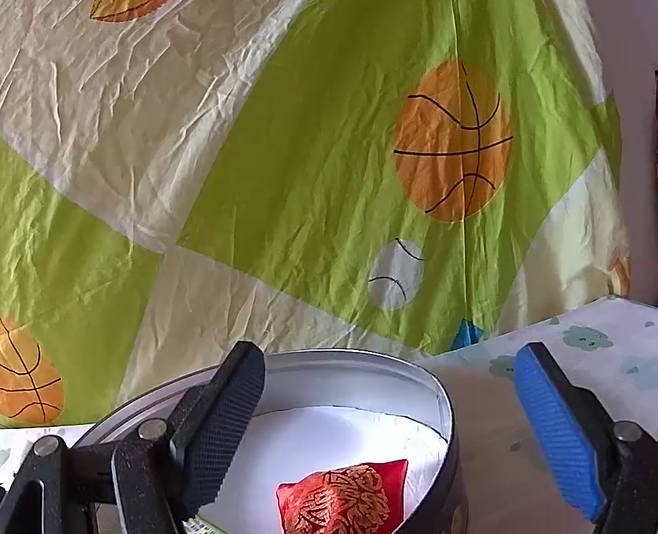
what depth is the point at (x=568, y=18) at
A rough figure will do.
around 34cm
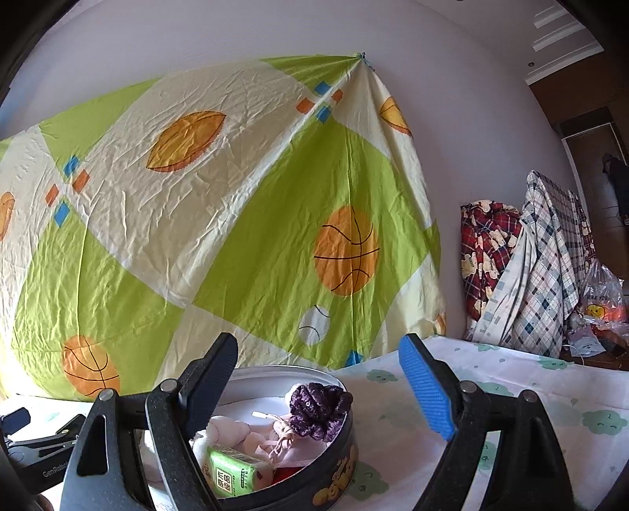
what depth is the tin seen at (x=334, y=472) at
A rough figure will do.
around 14cm
